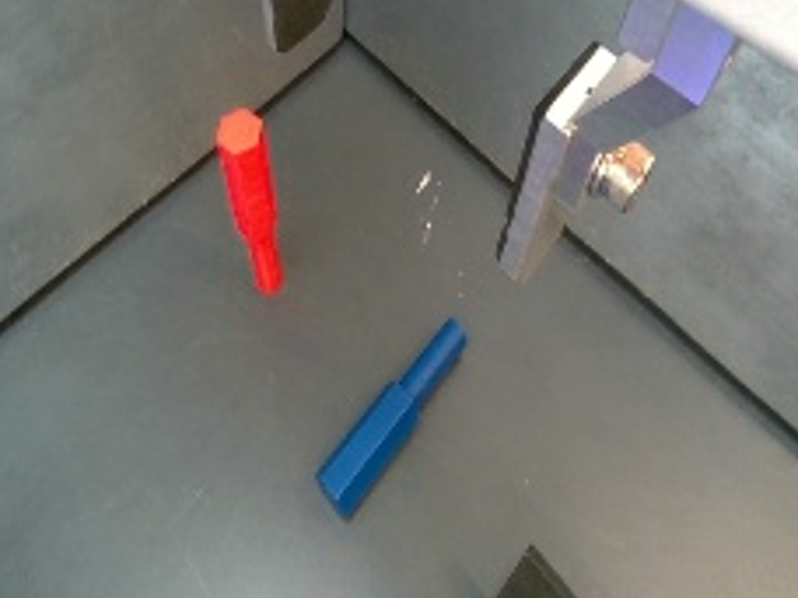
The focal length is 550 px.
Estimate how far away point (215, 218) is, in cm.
36.2
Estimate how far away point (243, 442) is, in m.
0.29
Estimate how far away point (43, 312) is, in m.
0.33
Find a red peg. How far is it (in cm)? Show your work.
Pixel: (253, 204)
Endpoints: (234, 109), (275, 290)
Size in the image = √((275 - 234)² + (290 - 109)²) = 186 px
Real size ≈ 9.8 cm
Distance from the camera = focal length · real size / size in the image = 550 · 9.8 / 186 = 29.0 cm
